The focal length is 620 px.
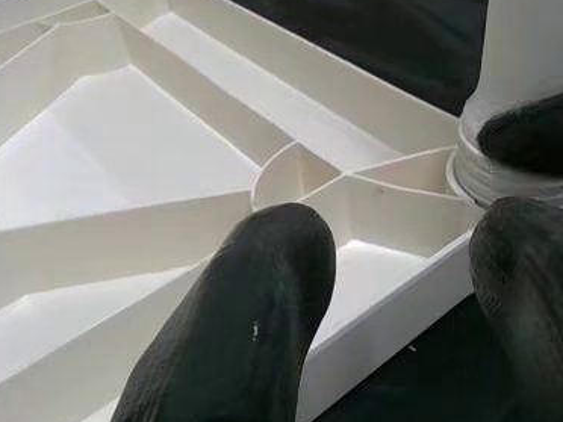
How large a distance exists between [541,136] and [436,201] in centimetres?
4.8

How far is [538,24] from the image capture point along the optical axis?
156 mm

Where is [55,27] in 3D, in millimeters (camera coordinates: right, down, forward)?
(-112, -91, 319)

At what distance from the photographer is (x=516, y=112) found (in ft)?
0.517

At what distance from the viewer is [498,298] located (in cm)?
8.6

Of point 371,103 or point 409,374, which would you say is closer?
point 409,374

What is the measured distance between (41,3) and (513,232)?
1.113 feet

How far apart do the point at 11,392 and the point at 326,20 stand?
250mm

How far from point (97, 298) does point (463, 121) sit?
133 millimetres

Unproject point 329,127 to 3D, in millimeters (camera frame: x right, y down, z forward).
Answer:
(21, -36, 268)

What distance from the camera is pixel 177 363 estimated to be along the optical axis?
6.4cm

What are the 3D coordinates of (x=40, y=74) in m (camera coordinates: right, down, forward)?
(-0.116, -0.066, 0.311)

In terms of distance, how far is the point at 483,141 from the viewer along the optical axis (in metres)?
0.166

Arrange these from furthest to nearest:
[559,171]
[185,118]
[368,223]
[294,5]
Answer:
[294,5] > [185,118] > [368,223] > [559,171]

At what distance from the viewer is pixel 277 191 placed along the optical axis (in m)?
0.224

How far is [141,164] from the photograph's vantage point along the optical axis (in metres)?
0.266

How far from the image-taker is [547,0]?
151mm

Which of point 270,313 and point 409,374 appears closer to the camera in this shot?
point 270,313

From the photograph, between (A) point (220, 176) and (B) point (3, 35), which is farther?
(B) point (3, 35)

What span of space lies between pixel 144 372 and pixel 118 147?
0.737ft

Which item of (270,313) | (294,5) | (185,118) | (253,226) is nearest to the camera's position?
(270,313)

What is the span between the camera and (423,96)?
0.270m
